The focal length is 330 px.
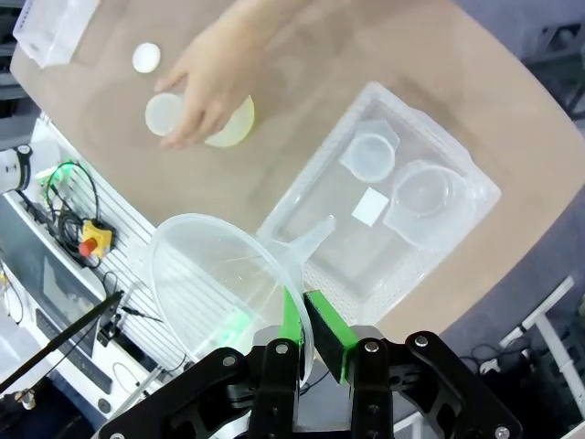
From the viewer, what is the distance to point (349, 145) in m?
0.460

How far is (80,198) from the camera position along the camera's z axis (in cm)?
80.6

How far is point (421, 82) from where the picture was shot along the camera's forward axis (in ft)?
1.337

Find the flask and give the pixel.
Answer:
[236,126]

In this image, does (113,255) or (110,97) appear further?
(113,255)

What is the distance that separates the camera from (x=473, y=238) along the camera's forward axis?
45.2cm

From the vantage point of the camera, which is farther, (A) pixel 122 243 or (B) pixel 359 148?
(A) pixel 122 243

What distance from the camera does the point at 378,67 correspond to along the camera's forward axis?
416 millimetres

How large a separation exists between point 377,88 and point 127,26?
1.535ft

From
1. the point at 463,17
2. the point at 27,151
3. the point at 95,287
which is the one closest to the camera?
the point at 463,17

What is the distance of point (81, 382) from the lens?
41.61 inches

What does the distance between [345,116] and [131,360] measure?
949 mm

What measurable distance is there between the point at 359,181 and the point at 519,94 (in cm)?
27.9

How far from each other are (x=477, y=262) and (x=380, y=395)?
462mm

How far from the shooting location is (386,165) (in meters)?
0.455

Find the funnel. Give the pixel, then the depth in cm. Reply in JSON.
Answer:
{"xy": [215, 278], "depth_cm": 17.6}

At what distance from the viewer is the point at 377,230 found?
1.595 ft

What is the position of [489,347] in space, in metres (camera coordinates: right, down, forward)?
(1.006, 0.642, 1.418)

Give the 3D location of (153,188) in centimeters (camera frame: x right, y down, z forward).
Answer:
(-25.7, -6.3, 56.3)
